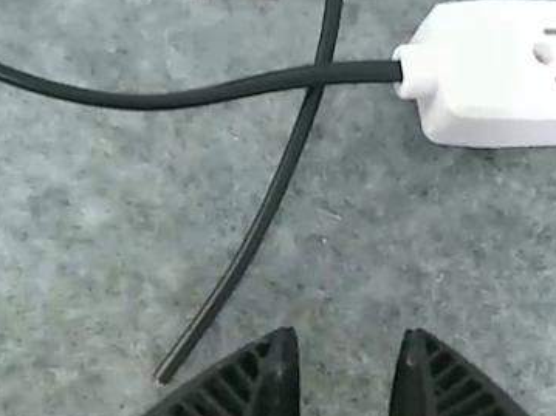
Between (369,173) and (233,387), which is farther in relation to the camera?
(369,173)

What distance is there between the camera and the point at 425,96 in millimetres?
156

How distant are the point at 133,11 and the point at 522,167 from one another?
0.333ft

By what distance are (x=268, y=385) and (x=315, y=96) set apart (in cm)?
7.6

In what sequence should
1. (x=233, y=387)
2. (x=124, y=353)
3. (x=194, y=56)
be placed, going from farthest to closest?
(x=194, y=56), (x=124, y=353), (x=233, y=387)

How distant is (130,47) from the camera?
0.558 feet

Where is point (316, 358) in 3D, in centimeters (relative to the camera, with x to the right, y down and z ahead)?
(0.8, 3.3, 15.3)

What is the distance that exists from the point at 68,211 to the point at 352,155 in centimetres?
6.5

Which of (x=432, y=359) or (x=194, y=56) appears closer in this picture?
(x=432, y=359)

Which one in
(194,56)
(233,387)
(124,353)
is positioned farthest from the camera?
(194,56)

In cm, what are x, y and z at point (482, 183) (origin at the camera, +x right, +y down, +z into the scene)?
(5.0, -0.6, 16.8)

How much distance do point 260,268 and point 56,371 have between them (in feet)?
0.154

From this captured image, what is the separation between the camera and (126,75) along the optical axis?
0.168 meters

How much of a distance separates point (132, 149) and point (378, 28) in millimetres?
68

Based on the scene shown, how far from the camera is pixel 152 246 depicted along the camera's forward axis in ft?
0.516

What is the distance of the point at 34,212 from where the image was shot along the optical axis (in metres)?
0.158

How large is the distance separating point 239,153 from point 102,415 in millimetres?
64

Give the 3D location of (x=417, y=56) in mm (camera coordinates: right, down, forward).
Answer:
(30, -33, 152)

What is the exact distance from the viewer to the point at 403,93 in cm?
15.4

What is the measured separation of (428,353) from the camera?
0.396 feet

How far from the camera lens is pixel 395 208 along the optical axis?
164 millimetres

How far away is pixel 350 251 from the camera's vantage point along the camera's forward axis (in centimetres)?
16.1
